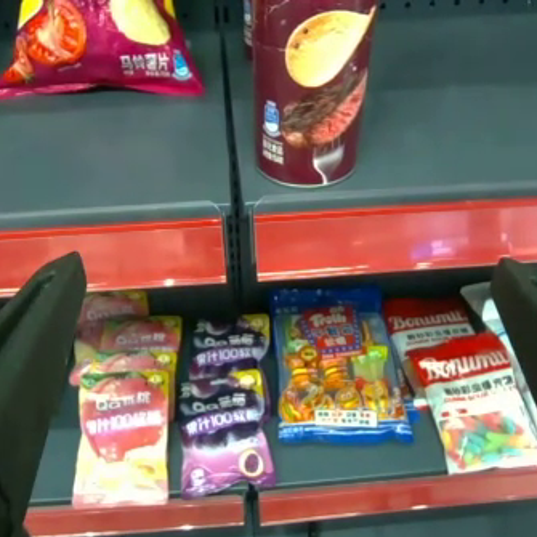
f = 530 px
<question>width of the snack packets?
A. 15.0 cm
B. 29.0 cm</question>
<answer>A</answer>
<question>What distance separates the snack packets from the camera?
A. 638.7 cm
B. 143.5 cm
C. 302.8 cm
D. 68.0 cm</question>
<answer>D</answer>
